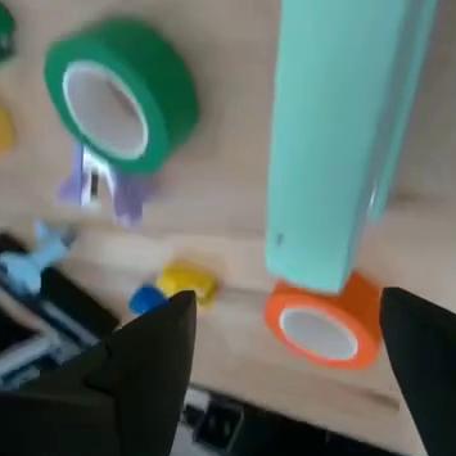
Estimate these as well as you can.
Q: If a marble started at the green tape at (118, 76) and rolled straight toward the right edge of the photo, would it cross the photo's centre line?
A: Yes
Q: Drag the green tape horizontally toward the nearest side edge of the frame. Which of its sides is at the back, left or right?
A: Right
